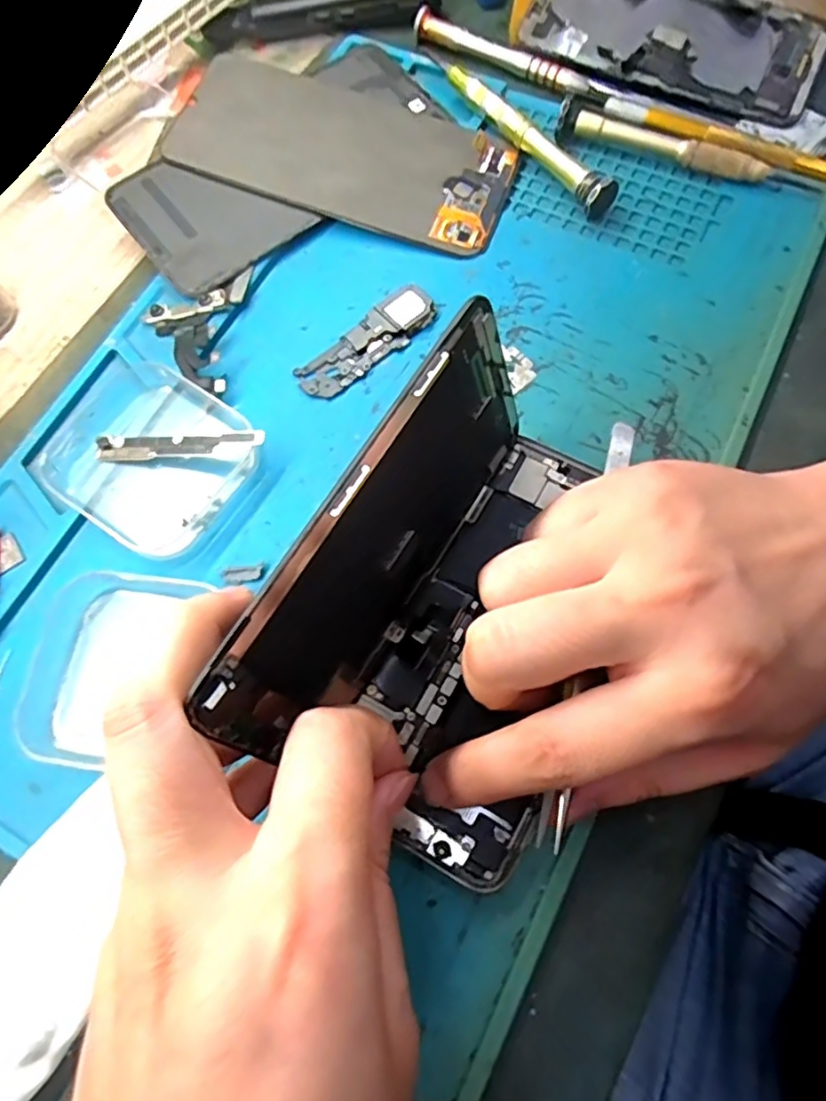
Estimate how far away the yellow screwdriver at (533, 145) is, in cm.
27.6
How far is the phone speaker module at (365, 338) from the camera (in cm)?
25.1
